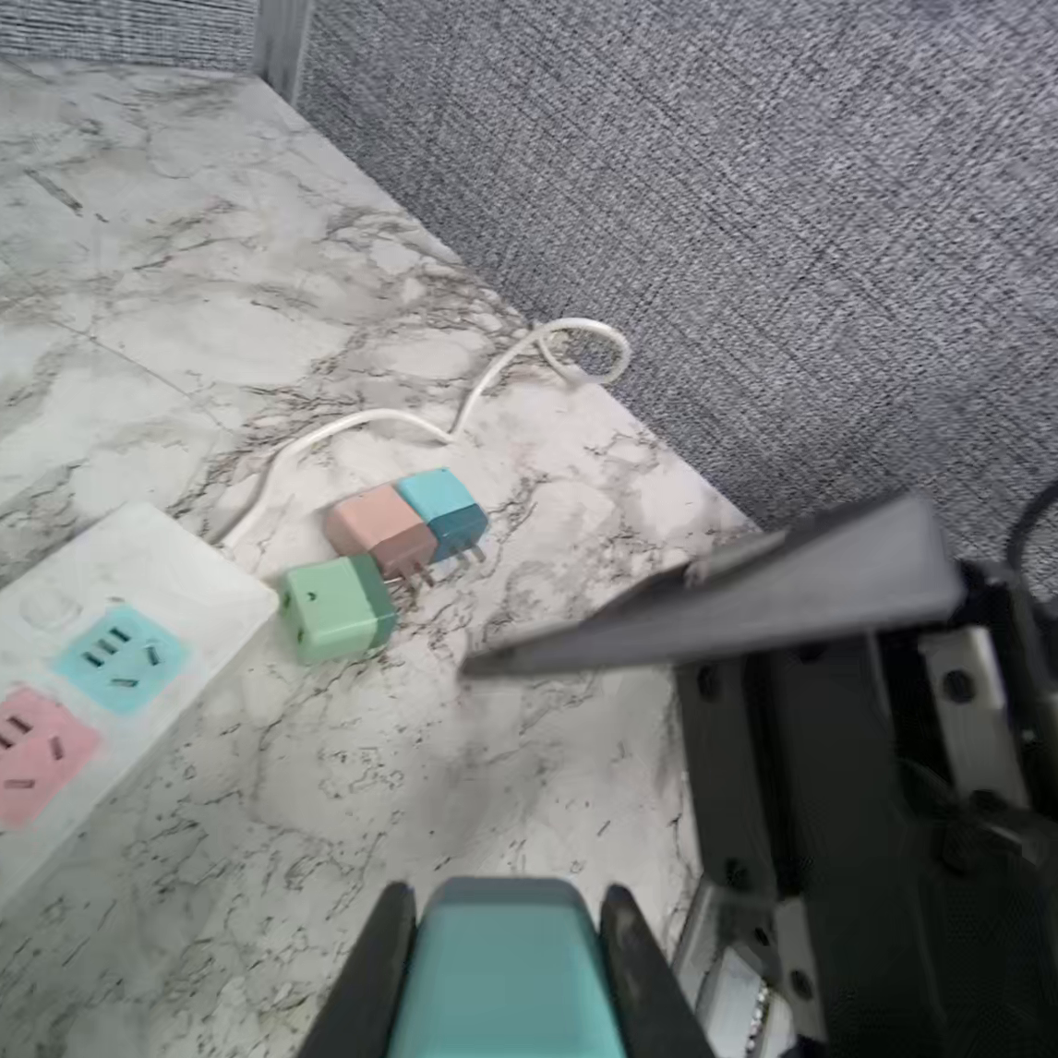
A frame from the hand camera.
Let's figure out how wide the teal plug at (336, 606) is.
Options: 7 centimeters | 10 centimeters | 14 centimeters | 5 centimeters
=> 5 centimeters
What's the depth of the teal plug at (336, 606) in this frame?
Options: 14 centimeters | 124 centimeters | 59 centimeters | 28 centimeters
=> 28 centimeters
